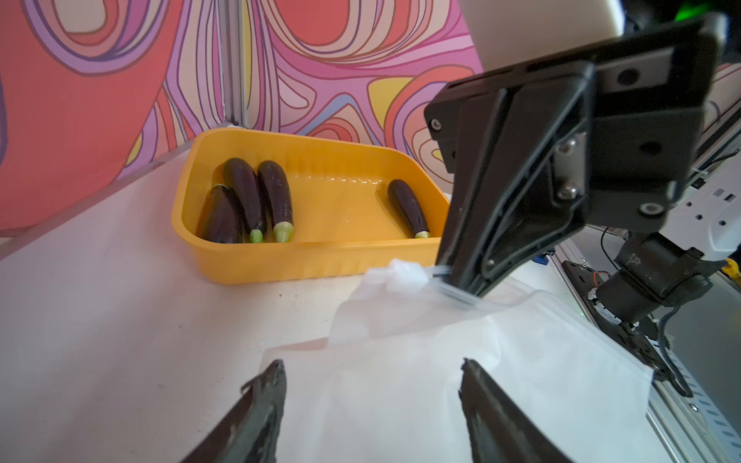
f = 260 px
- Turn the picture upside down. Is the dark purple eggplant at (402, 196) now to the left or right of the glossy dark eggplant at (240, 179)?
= left
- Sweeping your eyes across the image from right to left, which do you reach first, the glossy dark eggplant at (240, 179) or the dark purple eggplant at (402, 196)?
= the dark purple eggplant
